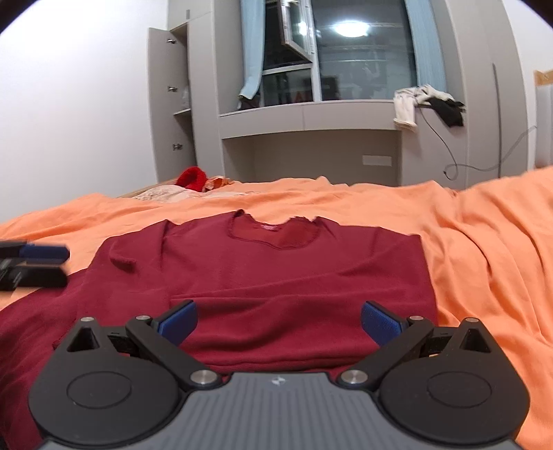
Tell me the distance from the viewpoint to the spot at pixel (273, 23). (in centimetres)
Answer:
187cm
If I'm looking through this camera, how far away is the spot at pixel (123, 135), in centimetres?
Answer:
159cm
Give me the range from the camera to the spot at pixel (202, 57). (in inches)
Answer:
66in
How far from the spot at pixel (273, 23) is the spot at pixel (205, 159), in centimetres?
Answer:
161cm
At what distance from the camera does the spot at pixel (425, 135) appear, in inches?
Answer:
55in
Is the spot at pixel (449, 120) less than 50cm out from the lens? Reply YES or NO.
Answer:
NO
